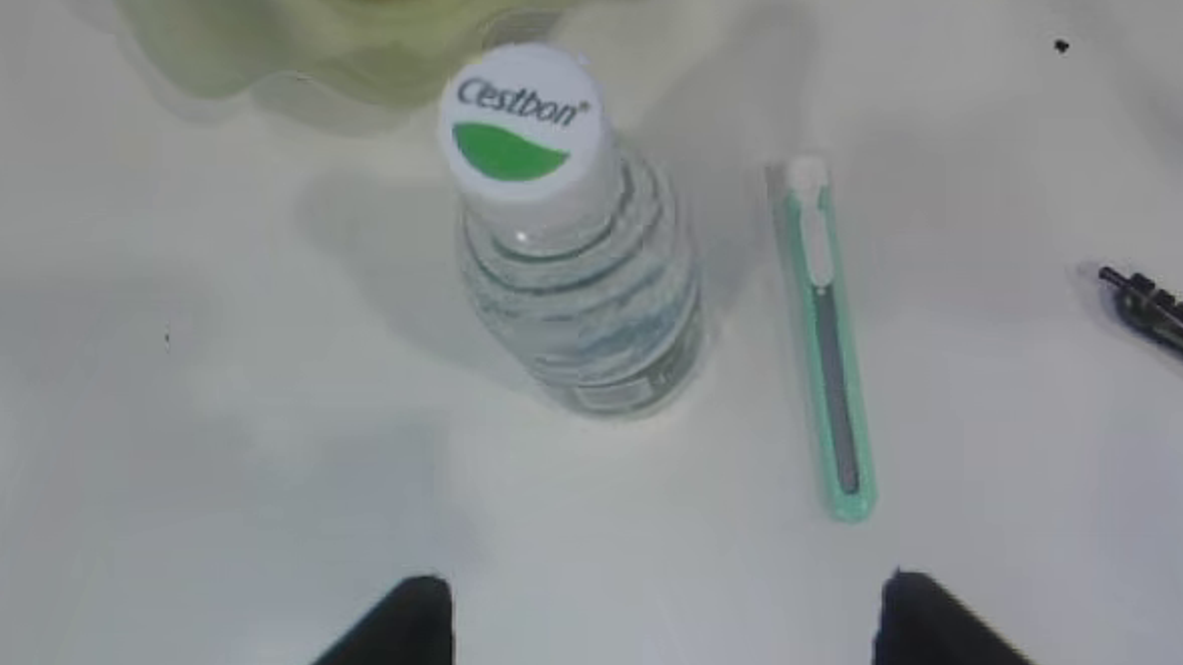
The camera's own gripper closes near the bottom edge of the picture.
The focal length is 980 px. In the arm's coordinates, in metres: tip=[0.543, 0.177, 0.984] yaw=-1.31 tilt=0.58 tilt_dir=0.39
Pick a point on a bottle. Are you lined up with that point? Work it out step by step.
Bottle: at (573, 260)
Going straight down, the gripper lands at: (704, 611)
Error right in the image: about -0.024 m
Error up in the image: about 0.074 m
Image right, in the arm's axes = (cos(yaw), sin(yaw)) = (cos(-1.31), sin(-1.31)) = (0.258, -0.966)
Image up, in the arm's axes = (-sin(yaw), cos(yaw)) = (0.966, 0.258)
Move = error right * image right + error up * image up = -0.024 * (0.258, -0.966) + 0.074 * (0.966, 0.258) = (0.065, 0.042) m
New position = tip + move = (0.543, 0.177) + (0.065, 0.042) = (0.608, 0.219) m
Distance to move = sqrt(0.065^2 + 0.042^2) = 0.077 m
Lined up (within 0.02 m)? 0.077 >= 0.02, so no
